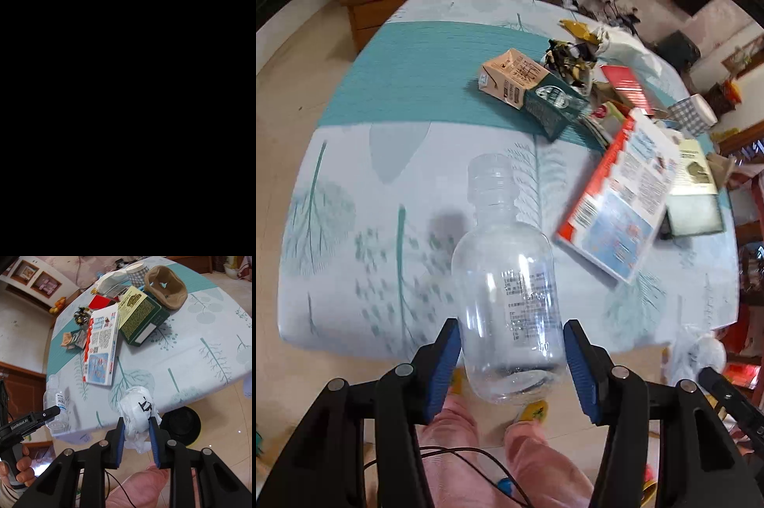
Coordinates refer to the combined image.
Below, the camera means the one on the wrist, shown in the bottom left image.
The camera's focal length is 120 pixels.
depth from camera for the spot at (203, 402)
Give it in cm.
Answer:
About 66.8cm
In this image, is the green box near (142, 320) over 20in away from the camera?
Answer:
No
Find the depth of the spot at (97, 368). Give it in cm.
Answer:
About 23.7cm
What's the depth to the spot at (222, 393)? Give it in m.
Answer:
About 0.611m
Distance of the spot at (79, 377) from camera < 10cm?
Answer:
No
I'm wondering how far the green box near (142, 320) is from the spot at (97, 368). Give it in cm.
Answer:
About 12.8cm
